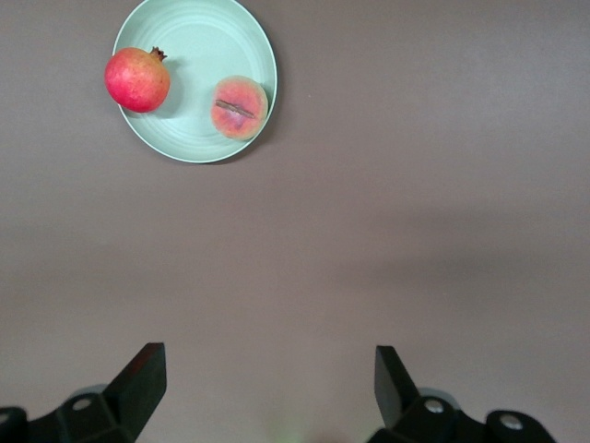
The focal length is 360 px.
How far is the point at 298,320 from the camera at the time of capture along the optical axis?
59.7 cm

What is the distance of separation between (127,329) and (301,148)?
0.421 m

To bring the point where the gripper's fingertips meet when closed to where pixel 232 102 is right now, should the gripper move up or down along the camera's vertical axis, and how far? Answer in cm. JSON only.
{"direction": "up", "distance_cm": 21.3}

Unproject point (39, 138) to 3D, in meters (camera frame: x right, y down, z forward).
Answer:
(-0.388, -0.126, 0.530)

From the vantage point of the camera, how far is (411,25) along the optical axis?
49.2 cm

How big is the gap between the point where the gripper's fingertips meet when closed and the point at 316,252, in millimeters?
408

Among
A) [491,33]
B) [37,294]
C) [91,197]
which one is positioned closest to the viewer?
[491,33]

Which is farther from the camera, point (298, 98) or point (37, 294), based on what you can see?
point (37, 294)

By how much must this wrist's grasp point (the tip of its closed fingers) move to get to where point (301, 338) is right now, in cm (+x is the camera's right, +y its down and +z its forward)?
(1.8, 13.6, 44.1)

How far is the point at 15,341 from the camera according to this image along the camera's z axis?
0.608m

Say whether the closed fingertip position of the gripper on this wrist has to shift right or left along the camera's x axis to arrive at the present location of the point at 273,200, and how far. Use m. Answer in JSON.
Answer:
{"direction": "left", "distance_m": 0.026}

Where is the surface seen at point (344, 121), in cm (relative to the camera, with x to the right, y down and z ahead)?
(6.9, -14.9, 52.3)

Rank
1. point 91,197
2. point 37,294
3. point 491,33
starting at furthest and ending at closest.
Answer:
point 37,294, point 91,197, point 491,33

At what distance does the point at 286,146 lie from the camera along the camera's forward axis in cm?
53.2

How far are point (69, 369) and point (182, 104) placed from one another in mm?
500

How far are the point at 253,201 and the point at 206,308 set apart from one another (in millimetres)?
198

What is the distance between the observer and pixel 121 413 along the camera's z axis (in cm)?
11.4

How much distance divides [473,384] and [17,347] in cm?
79.6

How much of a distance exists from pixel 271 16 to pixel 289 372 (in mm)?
562

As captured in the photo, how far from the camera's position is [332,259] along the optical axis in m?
0.572

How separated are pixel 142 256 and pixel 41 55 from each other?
320mm

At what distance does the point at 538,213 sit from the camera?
552 millimetres

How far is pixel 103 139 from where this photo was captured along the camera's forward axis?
53.1 centimetres

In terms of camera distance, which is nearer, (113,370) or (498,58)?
(498,58)

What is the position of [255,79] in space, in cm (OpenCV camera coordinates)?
(-5.9, -20.3, 50.5)

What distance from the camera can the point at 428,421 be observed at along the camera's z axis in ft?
0.321

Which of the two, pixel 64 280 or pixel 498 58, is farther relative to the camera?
pixel 64 280
